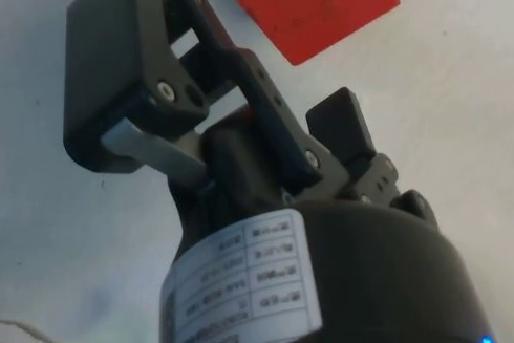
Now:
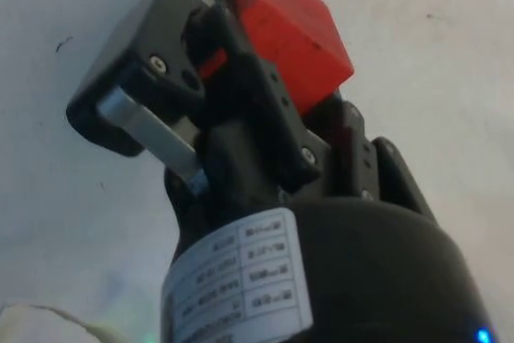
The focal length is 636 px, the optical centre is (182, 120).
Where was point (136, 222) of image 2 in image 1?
[138, 231]
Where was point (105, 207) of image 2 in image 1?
[102, 210]
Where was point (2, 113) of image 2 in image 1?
out of view
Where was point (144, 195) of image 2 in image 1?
[152, 200]
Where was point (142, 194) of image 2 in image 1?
[150, 198]
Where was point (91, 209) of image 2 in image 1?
[85, 211]
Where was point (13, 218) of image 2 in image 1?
out of view
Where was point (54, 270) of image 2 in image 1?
[28, 279]
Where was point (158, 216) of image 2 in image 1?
[166, 225]
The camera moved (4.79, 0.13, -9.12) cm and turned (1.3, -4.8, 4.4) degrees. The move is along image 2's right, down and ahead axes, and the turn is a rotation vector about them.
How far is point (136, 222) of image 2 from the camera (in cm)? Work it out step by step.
In image 1: (138, 231)
Lens distortion: small
Corrected for the turn = (138, 231) rotated by (-1.3, 4.8, -4.4) degrees = (200, 247)
Disparity in x = 200 - 136 = 64 px
Pixels from centre = 200 - 182 = 18 px
Depth = (focal length * move right - pixels from centre * move ahead) / disparity = (636 * 4.79 - 18 * (-9.12)) / 64 = (3046.44 - (-164.16)) / 64 = 3210.6 / 64 = 50.2 cm
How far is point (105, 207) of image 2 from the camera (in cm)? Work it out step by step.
In image 1: (102, 210)
Lens distortion: small
Corrected for the turn = (102, 210) rotated by (-1.3, 4.8, -4.4) degrees = (163, 228)
Disparity in x = 163 - 105 = 58 px
Pixels from centre = 163 - 182 = -19 px
Depth = (focal length * move right - pixels from centre * move ahead) / disparity = (636 * 4.79 - (-19) * (-9.12)) / 58 = (3046.44 - 173.28) / 58 = 2873.16 / 58 = 49.5 cm
